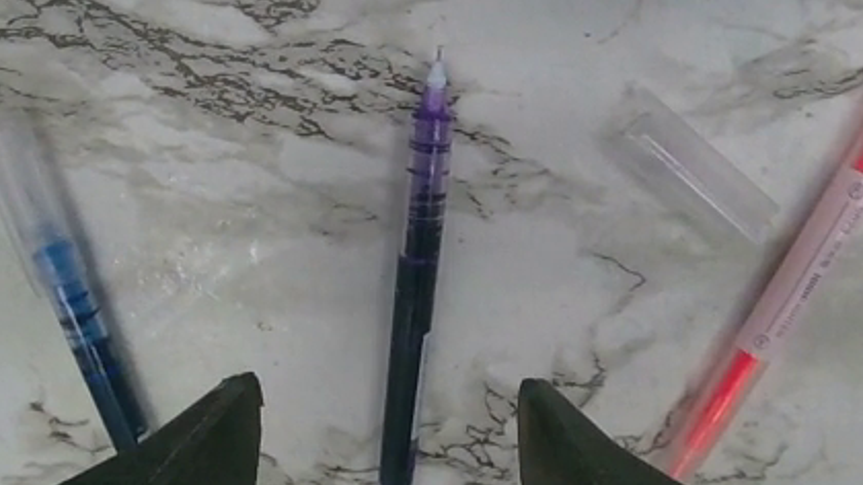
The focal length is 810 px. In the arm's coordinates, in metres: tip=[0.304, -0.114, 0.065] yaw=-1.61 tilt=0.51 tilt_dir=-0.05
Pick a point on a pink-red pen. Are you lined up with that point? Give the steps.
Pink-red pen: at (827, 231)
Where the gripper would land: (396, 305)
Offset right in the image ≈ 0.098 m
Offset up in the image ≈ 0.020 m
Image right, in the arm's axes = (cos(yaw), sin(yaw)) = (cos(-1.61), sin(-1.61)) = (-0.039, -0.999)
Image up, in the arm's axes = (-sin(yaw), cos(yaw)) = (0.999, -0.039)
Move = offset right × image right + offset up × image up = 0.098 × (-0.039, -0.999) + 0.020 × (0.999, -0.039) = (0.016, -0.099) m
New position = tip + move = (0.304, -0.114) + (0.016, -0.099) = (0.320, -0.213) m
Length of the move = √(0.016² + (-0.099)²) = 0.100 m
Lined up (within 0.02 m)? 0.100 ≥ 0.02, so no
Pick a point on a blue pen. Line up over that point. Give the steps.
Blue pen: at (5, 148)
Where the gripper would land: (396, 305)
Offset right in the image ≈ -0.090 m
Offset up in the image ≈ 0.038 m
Image right, in the arm's axes = (cos(yaw), sin(yaw)) = (cos(-1.61), sin(-1.61)) = (-0.039, -0.999)
Image up, in the arm's axes = (-sin(yaw), cos(yaw)) = (0.999, -0.039)
Move = offset right × image right + offset up × image up = -0.090 × (-0.039, -0.999) + 0.038 × (0.999, -0.039) = (0.041, 0.088) m
New position = tip + move = (0.304, -0.114) + (0.041, 0.088) = (0.345, -0.026) m
Length of the move = √(0.041² + 0.088²) = 0.097 m
Already lined up (within 0.02 m)? 0.097 ≥ 0.02, so no
